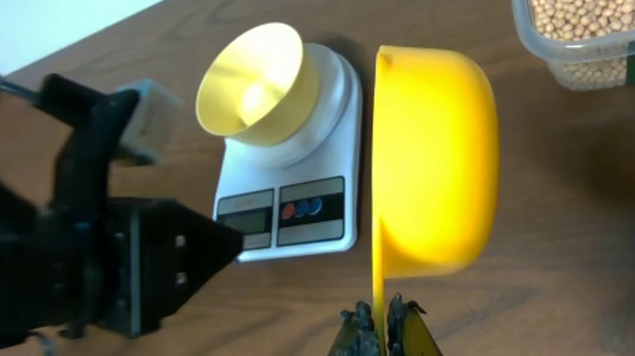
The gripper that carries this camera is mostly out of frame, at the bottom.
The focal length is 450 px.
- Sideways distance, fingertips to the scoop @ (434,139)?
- Right: 1.4 centimeters
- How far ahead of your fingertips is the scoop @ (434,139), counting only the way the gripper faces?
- 2.3 centimeters
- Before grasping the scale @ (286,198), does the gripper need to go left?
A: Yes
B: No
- A
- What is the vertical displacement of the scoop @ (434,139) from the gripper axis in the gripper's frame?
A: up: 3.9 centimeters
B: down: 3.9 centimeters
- A
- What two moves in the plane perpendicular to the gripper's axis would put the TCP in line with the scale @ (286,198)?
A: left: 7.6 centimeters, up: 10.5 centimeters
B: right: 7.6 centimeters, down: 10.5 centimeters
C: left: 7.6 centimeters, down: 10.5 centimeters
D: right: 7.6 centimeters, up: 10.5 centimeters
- C
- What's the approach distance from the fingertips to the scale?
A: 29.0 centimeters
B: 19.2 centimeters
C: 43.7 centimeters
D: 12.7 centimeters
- A
